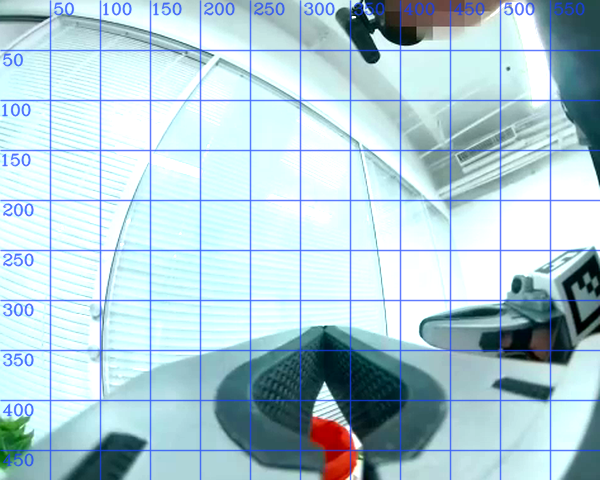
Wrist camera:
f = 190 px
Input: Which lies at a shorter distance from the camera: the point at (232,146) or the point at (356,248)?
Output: the point at (232,146)
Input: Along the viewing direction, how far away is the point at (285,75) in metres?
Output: 1.039 m
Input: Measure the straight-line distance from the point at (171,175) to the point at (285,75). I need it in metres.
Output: 1.069 m
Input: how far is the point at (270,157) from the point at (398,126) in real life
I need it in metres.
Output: 2.380 m
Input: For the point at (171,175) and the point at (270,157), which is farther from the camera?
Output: the point at (270,157)
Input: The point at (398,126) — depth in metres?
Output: 2.188 m
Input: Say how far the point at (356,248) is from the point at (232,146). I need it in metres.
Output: 0.739 m
